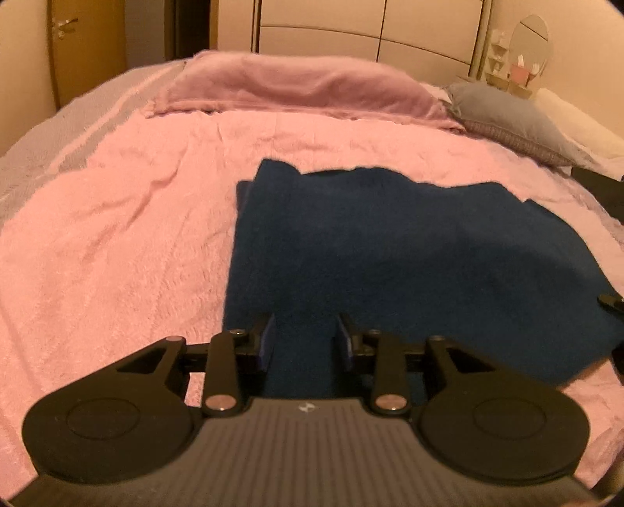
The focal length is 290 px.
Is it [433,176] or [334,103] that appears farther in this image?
[334,103]

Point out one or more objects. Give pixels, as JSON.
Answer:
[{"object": "navy garment", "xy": [409, 253]}]

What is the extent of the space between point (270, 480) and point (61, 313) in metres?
0.21

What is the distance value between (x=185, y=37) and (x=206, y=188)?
317.0 cm

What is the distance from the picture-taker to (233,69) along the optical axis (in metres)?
0.54

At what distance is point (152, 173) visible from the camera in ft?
1.13

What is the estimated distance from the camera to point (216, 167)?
0.38 meters

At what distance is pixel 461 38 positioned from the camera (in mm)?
1603

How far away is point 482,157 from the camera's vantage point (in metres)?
0.54

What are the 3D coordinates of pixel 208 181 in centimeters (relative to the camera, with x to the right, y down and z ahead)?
(-12.3, -8.4, 34.5)

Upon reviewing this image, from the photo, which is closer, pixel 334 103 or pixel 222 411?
pixel 222 411

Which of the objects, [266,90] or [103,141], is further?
[266,90]

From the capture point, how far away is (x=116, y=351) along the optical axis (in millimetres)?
149

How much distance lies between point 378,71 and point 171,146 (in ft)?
1.75

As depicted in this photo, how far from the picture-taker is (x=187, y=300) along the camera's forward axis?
19.2 centimetres

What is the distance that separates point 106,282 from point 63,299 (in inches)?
1.66

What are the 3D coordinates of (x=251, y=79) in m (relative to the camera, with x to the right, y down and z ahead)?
(-0.120, -0.363, 0.546)

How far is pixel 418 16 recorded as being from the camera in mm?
1516
